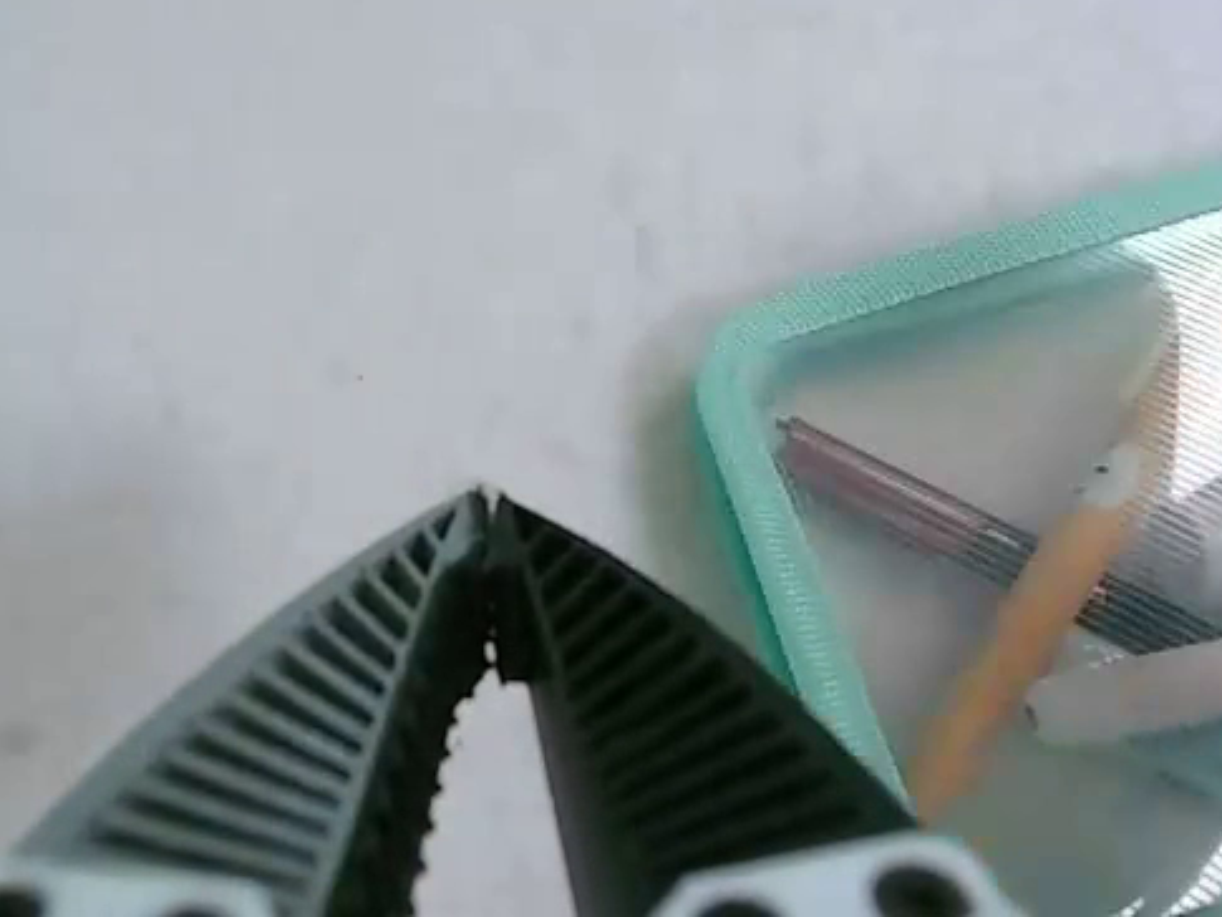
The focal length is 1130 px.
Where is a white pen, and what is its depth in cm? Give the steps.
Location: (1198, 676)
Endpoints: (1191, 646), (1206, 720)
Size in pixels = sqrt((1206 - 1191)^2 + (720 - 646)^2) = 76 px
Real size ≈ 1.2 cm
Depth = focal length * real size / size in pixels = 1130 * 1.2 / 76 = 17.8 cm
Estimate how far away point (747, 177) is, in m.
0.249
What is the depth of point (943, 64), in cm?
25.7
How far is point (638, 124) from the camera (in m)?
0.255
